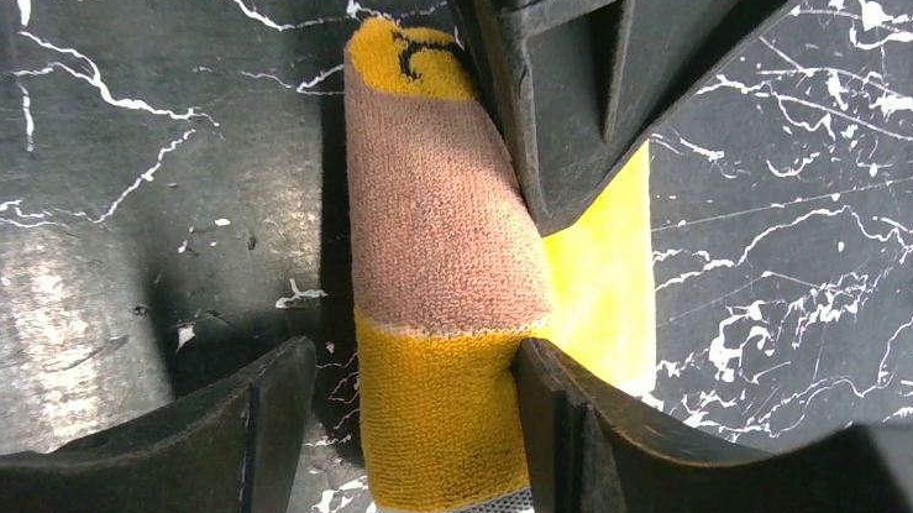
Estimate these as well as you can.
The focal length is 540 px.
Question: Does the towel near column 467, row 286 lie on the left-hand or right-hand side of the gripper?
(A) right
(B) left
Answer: A

